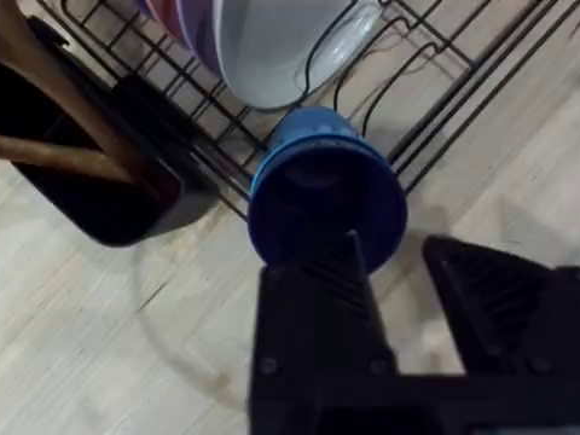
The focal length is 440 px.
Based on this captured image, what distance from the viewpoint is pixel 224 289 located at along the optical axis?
340 mm

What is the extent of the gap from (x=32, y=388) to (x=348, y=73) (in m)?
0.347

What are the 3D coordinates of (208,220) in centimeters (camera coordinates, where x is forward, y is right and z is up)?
(34.2, -6.3, -0.2)

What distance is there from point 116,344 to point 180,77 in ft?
0.699

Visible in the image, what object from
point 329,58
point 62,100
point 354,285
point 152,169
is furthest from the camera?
point 329,58

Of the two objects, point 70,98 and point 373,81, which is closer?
point 70,98

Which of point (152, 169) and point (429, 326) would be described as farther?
point (429, 326)

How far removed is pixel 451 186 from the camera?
13.36 inches

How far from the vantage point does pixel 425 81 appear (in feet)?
1.119

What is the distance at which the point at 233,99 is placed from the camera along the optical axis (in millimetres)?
343

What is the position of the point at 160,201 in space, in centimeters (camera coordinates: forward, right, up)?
(27.3, -8.1, 1.0)

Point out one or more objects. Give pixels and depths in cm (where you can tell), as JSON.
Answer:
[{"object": "black wire rack", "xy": [440, 73]}, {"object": "black holder", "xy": [77, 181], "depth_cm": 24.8}, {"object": "blue cup", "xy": [325, 199], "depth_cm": 27.9}]

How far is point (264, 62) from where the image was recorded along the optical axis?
0.942 feet

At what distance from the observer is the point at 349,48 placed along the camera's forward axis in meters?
0.332

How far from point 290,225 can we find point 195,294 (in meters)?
0.120

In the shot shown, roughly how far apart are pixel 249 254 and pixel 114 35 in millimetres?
199

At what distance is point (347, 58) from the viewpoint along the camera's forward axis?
33.6 centimetres

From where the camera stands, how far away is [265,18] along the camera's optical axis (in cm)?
26.5
